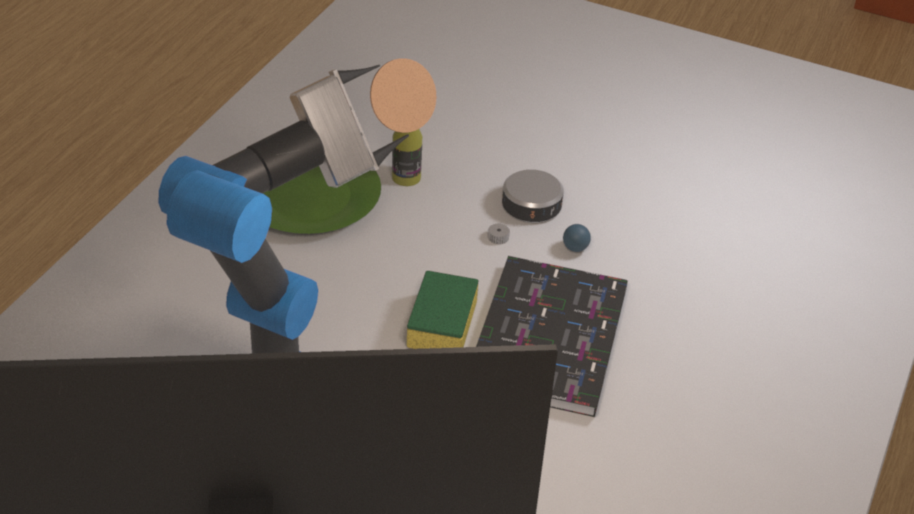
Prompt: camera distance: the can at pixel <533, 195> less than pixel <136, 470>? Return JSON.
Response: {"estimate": false}

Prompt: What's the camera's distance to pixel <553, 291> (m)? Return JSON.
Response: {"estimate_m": 1.80}

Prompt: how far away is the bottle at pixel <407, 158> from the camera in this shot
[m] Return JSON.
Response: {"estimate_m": 1.95}

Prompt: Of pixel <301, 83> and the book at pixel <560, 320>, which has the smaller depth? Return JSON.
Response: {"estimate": "book at pixel <560, 320>"}

